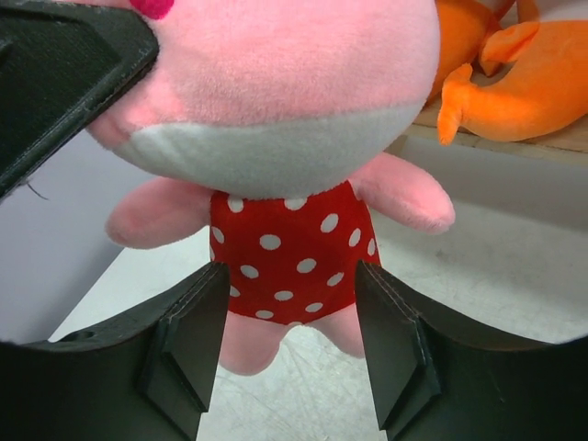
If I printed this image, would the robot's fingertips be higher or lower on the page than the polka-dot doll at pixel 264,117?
lower

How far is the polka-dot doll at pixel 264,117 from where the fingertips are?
7.0 cm

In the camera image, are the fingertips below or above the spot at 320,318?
above

